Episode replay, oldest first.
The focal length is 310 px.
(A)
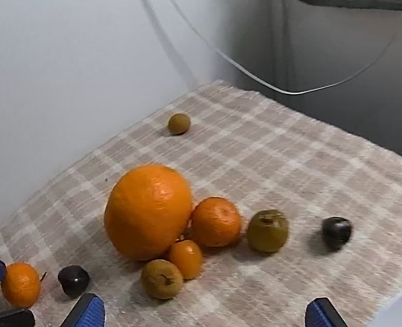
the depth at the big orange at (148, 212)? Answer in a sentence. The big orange at (148, 212) is at a depth of 20 cm.
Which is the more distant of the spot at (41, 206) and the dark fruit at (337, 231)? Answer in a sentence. Between the dark fruit at (337, 231) and the spot at (41, 206), the one that lies farther from the camera is the spot at (41, 206).
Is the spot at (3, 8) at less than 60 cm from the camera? Yes
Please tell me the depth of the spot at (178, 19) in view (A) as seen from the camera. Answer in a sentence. The estimated depth of the spot at (178, 19) in view (A) from the camera is 40 cm.
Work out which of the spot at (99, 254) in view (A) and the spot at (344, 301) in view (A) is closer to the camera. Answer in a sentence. Of the spot at (99, 254) in view (A) and the spot at (344, 301) in view (A), the lower depth value goes to the spot at (344, 301) in view (A).
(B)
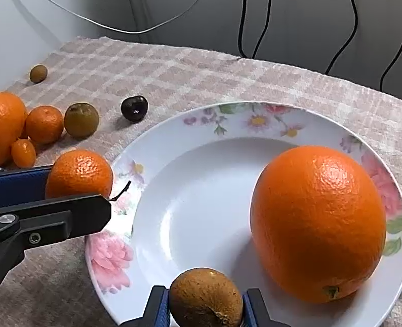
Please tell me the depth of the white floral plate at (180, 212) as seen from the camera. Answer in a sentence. The camera is separated from the white floral plate at (180, 212) by 19 cm.
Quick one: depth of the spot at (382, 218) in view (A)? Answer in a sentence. In camera coordinates, the spot at (382, 218) in view (A) has a depth of 23 cm.
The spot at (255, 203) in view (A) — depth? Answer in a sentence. The distance from the camera to the spot at (255, 203) in view (A) is 27 cm.
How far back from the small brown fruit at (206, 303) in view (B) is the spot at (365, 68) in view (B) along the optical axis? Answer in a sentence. From the camera, the spot at (365, 68) in view (B) is more distant than the small brown fruit at (206, 303) in view (B) by 29 cm.
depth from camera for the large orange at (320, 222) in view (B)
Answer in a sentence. The depth at the large orange at (320, 222) in view (B) is 11 cm.
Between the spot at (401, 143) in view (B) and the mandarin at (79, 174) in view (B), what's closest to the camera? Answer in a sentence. For the spot at (401, 143) in view (B) versus the mandarin at (79, 174) in view (B), closer to the camera is the mandarin at (79, 174) in view (B).
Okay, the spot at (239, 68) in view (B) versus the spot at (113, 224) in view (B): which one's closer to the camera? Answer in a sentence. Looking at the spot at (239, 68) in view (B) and the spot at (113, 224) in view (B), what sits nearer the lens is the spot at (113, 224) in view (B).
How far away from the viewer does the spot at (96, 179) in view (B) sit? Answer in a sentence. Relative to the camera, the spot at (96, 179) in view (B) sits at a depth of 14 cm.
